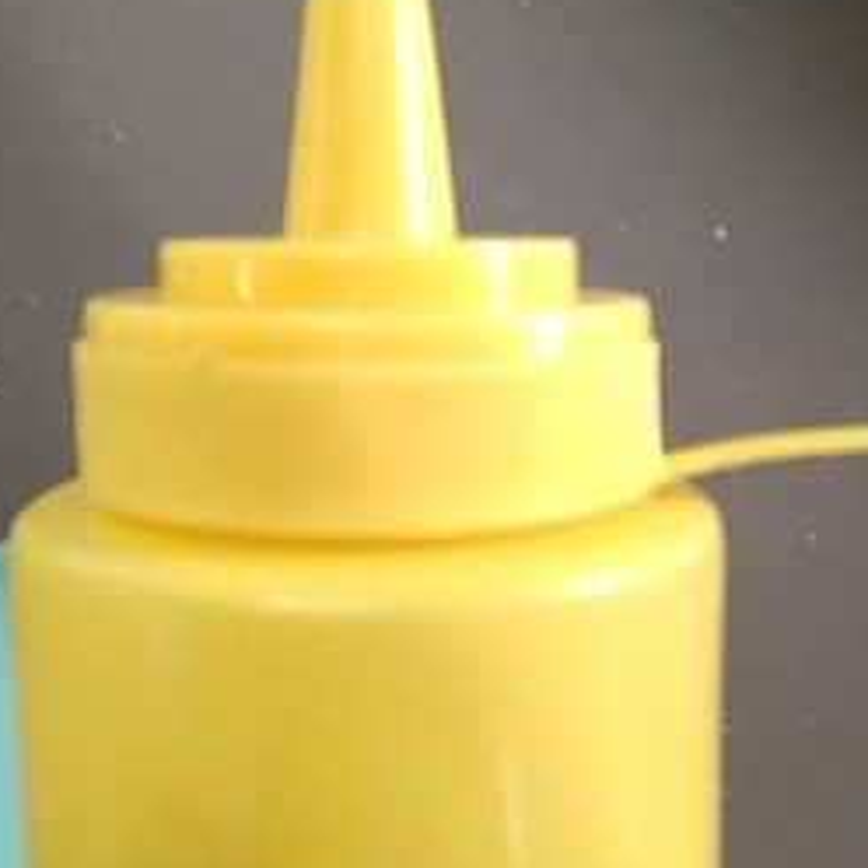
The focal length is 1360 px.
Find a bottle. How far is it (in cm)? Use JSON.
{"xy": [372, 586], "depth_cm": 8.0}
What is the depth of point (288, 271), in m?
0.086
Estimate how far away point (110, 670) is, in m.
0.083
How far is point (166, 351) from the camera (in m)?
0.084
